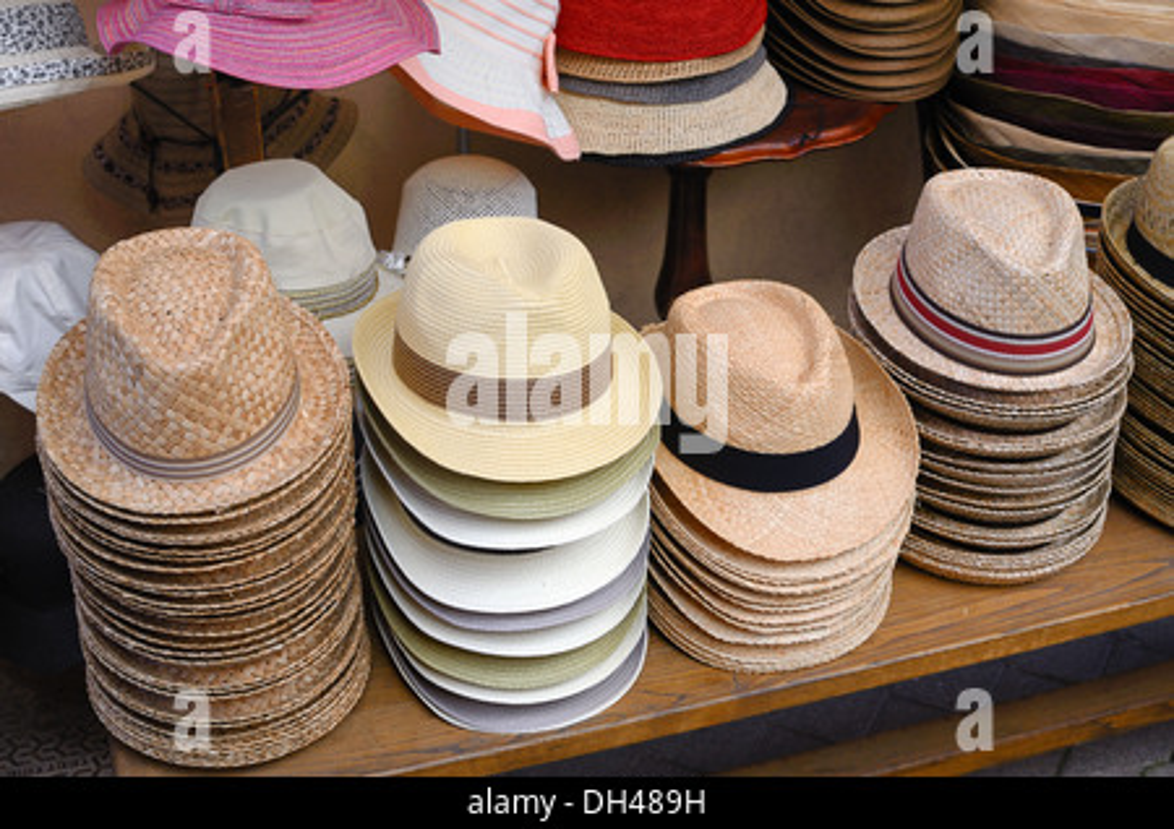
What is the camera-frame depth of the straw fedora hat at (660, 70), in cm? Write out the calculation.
Edge pixels: (556, 71), (757, 48)
True size across the view ≈ 38.1 cm
Apparent size = √((757 − 556)² + (71 − 48)²) = 202 px
Focal length ≈ 1300 px
Distance from the camera = focal length × true size / apparent size = 1300 × 38.1 / 202 = 245.2 cm
